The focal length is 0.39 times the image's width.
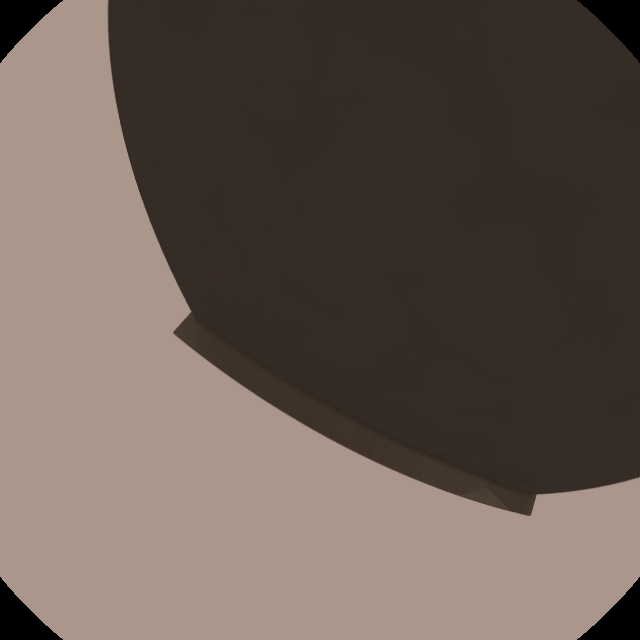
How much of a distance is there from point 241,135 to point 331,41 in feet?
1.275

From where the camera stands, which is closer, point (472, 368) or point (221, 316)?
point (472, 368)

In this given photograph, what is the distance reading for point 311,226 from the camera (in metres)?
0.730

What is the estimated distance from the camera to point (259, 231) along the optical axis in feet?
2.833

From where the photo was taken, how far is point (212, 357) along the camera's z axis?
7.003ft

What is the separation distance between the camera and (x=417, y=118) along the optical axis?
0.354 meters

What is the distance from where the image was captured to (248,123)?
524mm

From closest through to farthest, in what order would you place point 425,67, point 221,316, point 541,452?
point 425,67
point 541,452
point 221,316

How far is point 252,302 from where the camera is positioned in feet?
4.368

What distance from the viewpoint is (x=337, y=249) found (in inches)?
29.53

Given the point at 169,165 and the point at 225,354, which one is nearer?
the point at 169,165

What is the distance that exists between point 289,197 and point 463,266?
1.750 ft

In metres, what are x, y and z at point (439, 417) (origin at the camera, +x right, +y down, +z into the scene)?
(0.692, 0.565, 1.242)

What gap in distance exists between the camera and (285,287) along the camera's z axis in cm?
105.6

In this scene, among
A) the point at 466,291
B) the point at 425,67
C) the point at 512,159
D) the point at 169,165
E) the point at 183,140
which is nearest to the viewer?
the point at 425,67

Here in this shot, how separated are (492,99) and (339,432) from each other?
85.94 inches

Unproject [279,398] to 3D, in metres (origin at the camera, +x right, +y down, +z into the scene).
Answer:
(-0.348, 0.675, 2.035)

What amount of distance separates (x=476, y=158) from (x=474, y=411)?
112.4 cm

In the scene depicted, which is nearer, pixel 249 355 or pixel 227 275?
pixel 227 275

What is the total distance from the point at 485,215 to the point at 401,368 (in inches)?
30.71

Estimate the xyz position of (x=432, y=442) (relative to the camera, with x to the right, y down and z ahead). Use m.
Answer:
(0.865, 0.942, 1.606)

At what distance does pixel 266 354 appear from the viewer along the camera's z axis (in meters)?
1.886

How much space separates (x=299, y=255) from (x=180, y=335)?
1914 millimetres
